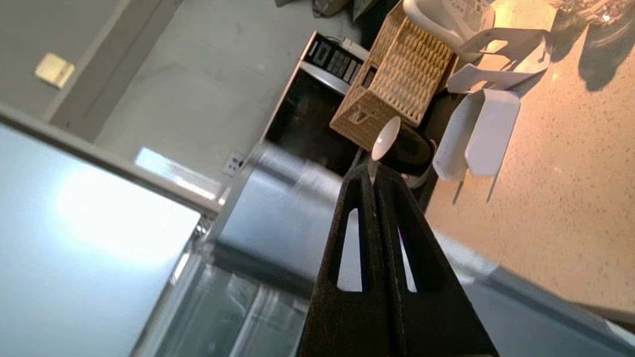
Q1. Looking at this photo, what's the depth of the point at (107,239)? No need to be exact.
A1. 0.68 meters.

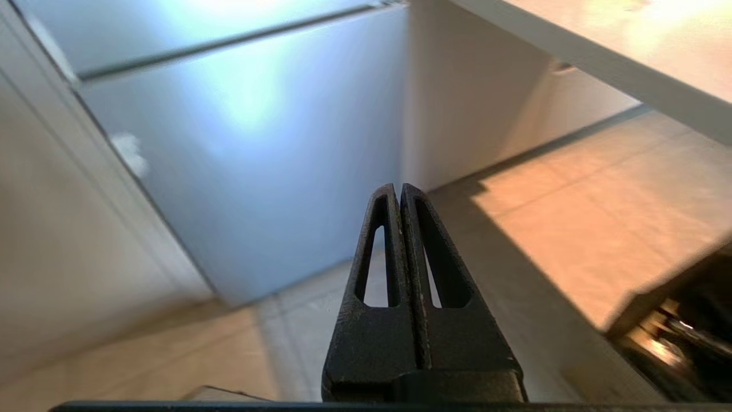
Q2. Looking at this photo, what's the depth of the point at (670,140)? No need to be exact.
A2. 1.55 meters.

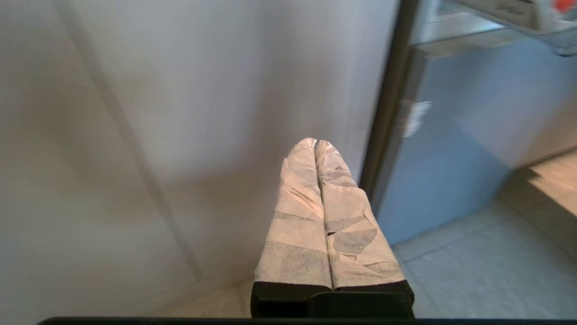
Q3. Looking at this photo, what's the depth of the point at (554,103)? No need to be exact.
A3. 0.87 meters.

